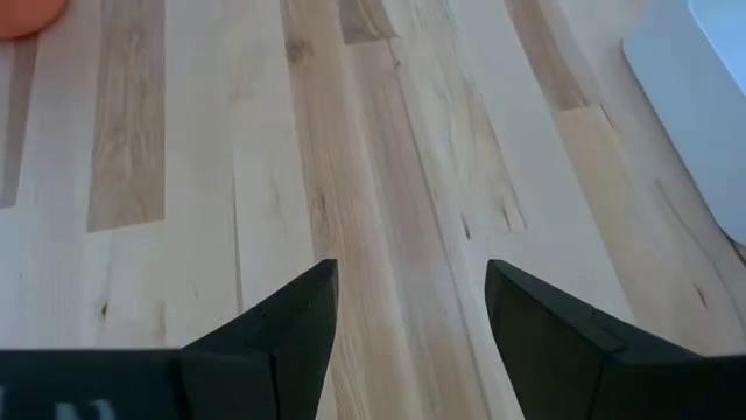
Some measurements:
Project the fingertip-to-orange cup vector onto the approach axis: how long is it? Roughly 0.204 metres.
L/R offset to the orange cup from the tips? Left: 0.256 metres.
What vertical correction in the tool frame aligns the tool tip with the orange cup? Up: 0.092 metres.
